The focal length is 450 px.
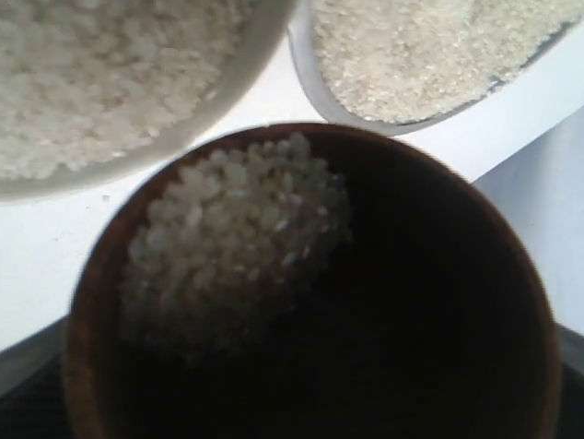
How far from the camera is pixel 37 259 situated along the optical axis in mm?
254

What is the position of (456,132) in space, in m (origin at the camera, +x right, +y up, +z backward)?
(0.150, 0.080, -0.414)

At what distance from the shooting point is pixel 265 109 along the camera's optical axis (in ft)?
0.777

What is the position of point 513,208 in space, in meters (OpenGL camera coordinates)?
(0.346, 0.017, -0.716)

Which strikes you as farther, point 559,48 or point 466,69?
point 559,48

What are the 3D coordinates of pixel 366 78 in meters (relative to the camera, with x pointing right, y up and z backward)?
(0.031, 0.060, -0.191)

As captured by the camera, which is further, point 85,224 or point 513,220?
point 513,220

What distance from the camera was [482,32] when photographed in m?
0.228

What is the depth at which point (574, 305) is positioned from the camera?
2.239 ft

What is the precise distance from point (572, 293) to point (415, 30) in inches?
25.12

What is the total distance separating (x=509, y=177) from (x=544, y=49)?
502mm

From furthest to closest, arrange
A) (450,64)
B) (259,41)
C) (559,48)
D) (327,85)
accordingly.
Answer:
(559,48)
(450,64)
(327,85)
(259,41)

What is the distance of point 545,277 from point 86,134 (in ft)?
2.397

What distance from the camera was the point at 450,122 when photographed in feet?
1.263

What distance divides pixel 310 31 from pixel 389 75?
6.2cm

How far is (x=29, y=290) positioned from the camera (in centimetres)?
27.5

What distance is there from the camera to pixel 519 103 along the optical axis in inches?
17.35

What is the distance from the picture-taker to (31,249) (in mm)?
245

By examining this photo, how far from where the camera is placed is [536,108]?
47.7 centimetres

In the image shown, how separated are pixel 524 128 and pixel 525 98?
0.078m

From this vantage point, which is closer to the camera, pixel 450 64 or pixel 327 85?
pixel 327 85

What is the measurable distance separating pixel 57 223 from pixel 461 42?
224 millimetres

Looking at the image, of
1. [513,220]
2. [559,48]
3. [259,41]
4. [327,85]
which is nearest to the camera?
[259,41]
